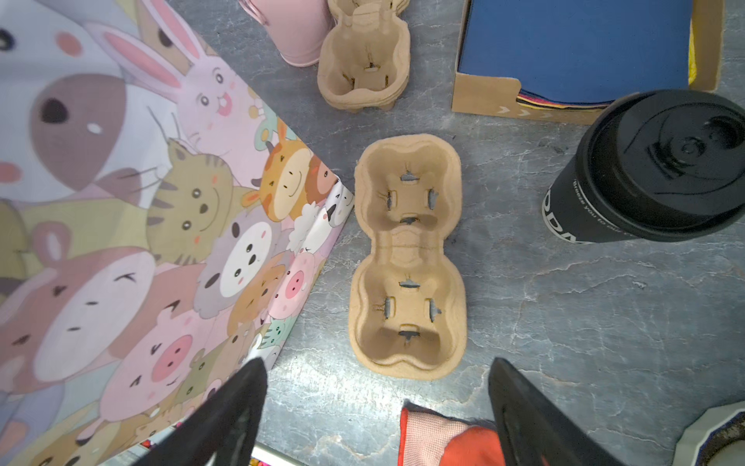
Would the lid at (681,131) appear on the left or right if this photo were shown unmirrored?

right

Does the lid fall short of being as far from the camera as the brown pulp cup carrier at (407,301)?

yes

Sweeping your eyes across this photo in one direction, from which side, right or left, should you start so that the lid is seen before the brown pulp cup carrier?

right

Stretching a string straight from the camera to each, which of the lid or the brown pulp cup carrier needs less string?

the lid

